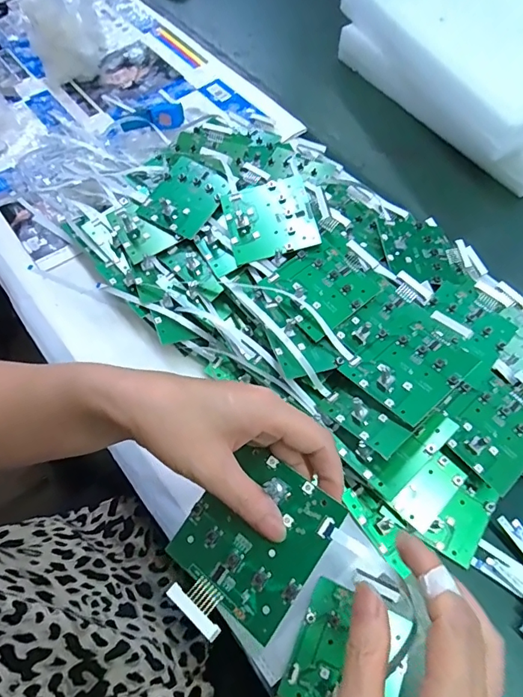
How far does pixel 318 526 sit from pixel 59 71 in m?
0.695

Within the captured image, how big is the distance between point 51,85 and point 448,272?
2.014ft

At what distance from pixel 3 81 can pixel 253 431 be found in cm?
71.7

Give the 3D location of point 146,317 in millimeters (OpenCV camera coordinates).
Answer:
(-108, -29, 434)

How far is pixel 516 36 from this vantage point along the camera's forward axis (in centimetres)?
67.1

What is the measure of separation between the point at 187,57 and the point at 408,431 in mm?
644

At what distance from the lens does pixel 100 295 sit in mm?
469

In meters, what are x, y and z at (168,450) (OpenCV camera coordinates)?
(-0.047, 0.051, 0.230)

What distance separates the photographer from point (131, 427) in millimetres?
234

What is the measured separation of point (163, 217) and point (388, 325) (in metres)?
0.238

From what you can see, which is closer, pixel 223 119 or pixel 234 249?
pixel 234 249

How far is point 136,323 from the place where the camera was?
467 millimetres

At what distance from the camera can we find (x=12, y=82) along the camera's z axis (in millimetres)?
669

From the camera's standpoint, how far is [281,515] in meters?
0.247

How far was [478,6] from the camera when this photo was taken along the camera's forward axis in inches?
26.27

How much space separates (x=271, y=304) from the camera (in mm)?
394

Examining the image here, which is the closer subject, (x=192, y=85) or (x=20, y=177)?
(x=20, y=177)

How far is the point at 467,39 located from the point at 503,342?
51.6 cm

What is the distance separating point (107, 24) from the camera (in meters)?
0.720

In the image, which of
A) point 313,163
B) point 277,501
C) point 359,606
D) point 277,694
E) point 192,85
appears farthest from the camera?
point 192,85

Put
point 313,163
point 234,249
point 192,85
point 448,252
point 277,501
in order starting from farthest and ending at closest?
point 192,85 → point 313,163 → point 448,252 → point 234,249 → point 277,501

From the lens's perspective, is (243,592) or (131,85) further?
(131,85)

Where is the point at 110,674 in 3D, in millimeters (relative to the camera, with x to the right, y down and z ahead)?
(-98, 211, 302)
